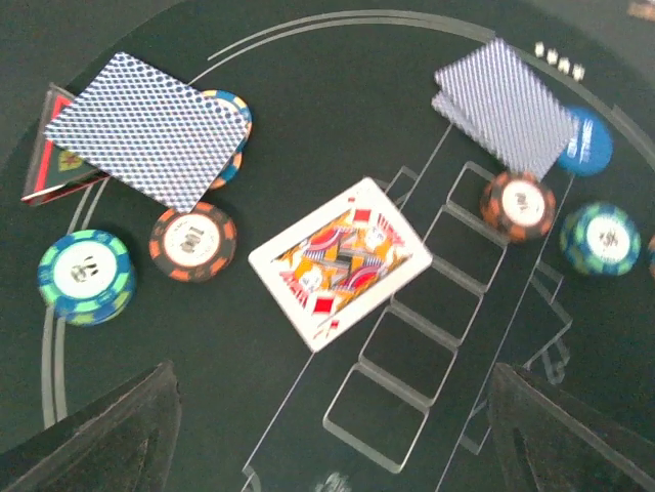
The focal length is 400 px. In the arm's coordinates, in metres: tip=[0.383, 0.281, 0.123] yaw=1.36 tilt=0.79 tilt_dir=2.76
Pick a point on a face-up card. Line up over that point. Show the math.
Face-up card: at (339, 257)
Where the gripper would land: (296, 383)
Error right in the image ≈ 0.022 m
Error up in the image ≈ 0.065 m
Image right, in the arm's axes = (cos(yaw), sin(yaw)) = (cos(1.36), sin(1.36)) = (0.209, 0.978)
Image up, in the arm's axes = (-sin(yaw), cos(yaw)) = (-0.978, 0.209)
Move = error right × image right + error up × image up = 0.022 × (0.209, 0.978) + 0.065 × (-0.978, 0.209) = (-0.059, 0.035) m
Goal = tip + move = (0.383, 0.281) + (-0.059, 0.035) = (0.324, 0.316) m
Length of the move = √((-0.059)² + 0.035²) = 0.069 m
Already lined up (within 0.02 m)? 0.069 ≥ 0.02, so no
